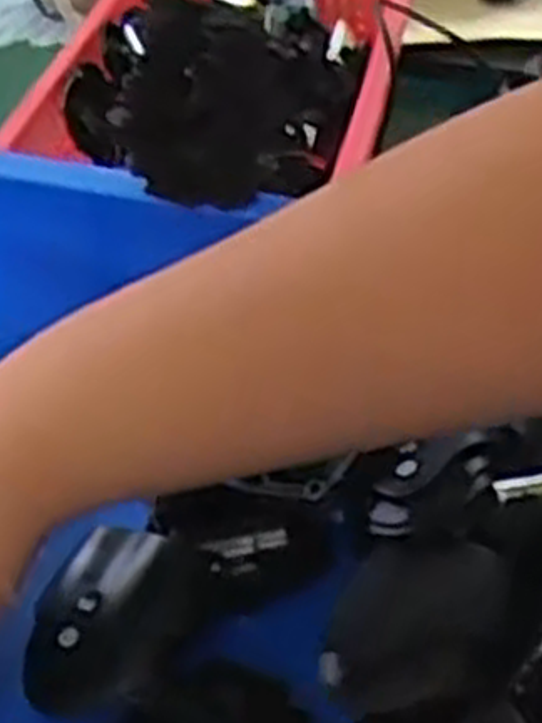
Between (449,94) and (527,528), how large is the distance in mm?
365

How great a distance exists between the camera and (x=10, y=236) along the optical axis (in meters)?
0.53

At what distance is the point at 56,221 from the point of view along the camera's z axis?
1.683 feet

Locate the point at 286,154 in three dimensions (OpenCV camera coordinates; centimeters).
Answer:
(0.7, -9.0, 56.6)

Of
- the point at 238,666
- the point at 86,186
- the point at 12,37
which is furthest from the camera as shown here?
the point at 12,37

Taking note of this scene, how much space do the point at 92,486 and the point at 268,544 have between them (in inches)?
3.66

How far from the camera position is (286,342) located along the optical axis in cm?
32.9

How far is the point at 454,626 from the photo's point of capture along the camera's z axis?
0.37m

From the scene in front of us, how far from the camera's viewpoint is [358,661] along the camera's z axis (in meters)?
0.37

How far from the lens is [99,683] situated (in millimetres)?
391

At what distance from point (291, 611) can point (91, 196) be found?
0.603ft

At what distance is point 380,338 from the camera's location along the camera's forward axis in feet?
1.07

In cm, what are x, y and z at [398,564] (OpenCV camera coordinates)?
(3.7, 5.8, 38.6)

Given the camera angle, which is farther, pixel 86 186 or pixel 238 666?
pixel 86 186

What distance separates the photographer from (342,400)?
0.33m

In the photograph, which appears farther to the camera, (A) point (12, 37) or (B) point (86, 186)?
(A) point (12, 37)

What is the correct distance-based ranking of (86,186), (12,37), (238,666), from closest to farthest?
(238,666) → (86,186) → (12,37)

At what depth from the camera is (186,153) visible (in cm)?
50.0

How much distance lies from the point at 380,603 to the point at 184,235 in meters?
0.18

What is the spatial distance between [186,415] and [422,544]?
0.301 ft

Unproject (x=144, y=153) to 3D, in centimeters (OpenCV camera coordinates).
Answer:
(-4.7, -7.7, 48.5)

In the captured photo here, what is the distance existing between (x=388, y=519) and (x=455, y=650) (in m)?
0.05
